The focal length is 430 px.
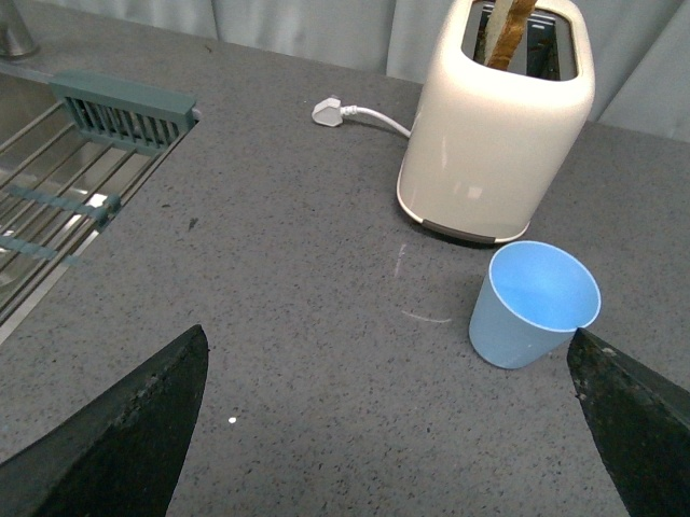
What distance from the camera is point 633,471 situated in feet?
0.27

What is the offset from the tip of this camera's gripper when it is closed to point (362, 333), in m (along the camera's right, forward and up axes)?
(0.005, 0.256, -0.038)

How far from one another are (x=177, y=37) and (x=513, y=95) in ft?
1.90

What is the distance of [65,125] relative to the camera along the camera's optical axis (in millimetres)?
588

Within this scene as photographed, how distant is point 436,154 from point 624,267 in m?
0.23

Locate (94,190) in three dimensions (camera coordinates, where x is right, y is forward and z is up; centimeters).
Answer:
(-30.2, 51.6, 9.0)

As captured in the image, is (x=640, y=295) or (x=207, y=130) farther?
(x=207, y=130)

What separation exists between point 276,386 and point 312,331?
54 mm

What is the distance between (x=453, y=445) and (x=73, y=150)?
0.58 metres

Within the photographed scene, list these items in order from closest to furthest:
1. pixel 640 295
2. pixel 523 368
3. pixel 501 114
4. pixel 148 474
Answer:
pixel 148 474 < pixel 501 114 < pixel 523 368 < pixel 640 295

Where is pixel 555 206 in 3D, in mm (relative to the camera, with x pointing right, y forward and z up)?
(236, 478, 65)

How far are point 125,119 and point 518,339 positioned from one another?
0.54 metres

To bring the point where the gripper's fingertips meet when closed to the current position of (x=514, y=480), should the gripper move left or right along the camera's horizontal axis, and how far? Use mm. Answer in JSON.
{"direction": "right", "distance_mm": 107}

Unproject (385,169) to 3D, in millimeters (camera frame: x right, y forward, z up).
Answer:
(47, 491, 109)

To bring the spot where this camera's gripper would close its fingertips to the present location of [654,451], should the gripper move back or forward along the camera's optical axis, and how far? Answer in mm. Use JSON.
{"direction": "back", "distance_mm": 26}

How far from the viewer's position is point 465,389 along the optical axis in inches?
13.14

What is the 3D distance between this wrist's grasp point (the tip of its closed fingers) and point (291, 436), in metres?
0.23

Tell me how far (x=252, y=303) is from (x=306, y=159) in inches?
7.93

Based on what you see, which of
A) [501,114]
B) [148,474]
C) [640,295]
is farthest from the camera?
[640,295]

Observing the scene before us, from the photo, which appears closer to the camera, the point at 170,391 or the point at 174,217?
the point at 170,391

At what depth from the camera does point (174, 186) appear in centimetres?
44.9

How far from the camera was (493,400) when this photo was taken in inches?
13.00

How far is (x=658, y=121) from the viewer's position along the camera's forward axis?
22.40 inches

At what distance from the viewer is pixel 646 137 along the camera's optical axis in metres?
0.58

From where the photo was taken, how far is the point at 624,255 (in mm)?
437

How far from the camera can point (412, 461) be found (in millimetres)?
297

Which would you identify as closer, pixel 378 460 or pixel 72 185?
pixel 378 460
